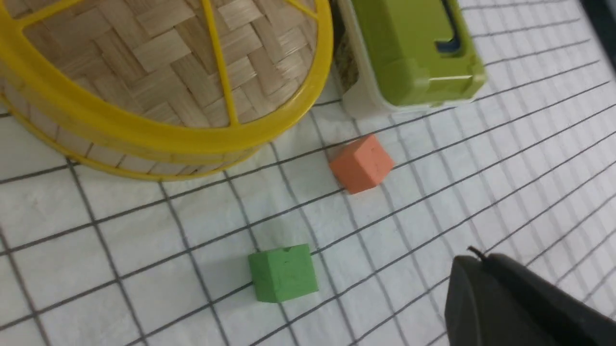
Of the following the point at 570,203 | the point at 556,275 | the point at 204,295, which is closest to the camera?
the point at 204,295

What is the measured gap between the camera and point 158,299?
0.294 m

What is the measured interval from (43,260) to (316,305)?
198mm

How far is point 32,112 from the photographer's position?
25.0cm

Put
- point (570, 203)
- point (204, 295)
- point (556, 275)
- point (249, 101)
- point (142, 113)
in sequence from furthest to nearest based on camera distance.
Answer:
point (570, 203)
point (556, 275)
point (204, 295)
point (249, 101)
point (142, 113)

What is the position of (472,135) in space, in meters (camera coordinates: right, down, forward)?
(0.195, -0.052, 0.524)

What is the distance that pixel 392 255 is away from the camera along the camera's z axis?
403mm

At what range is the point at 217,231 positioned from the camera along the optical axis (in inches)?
12.88

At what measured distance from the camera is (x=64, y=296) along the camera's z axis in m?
0.266

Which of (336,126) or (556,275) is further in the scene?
(556,275)

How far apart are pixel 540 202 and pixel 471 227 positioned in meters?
0.141

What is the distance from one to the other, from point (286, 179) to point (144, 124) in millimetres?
150

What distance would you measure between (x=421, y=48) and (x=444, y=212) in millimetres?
188

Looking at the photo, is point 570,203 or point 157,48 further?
point 570,203

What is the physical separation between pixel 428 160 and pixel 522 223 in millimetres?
160

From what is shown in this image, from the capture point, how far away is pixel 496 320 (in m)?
0.087

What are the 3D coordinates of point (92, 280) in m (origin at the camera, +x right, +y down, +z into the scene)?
(-0.138, 0.065, 0.276)

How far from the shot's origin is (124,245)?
0.291m

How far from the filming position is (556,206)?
0.577 metres

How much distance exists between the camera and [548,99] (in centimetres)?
63.6

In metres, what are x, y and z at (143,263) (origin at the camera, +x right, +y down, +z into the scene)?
(-0.113, 0.058, 0.294)

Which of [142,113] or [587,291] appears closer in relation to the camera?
[142,113]

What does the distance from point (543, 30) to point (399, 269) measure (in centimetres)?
50.2
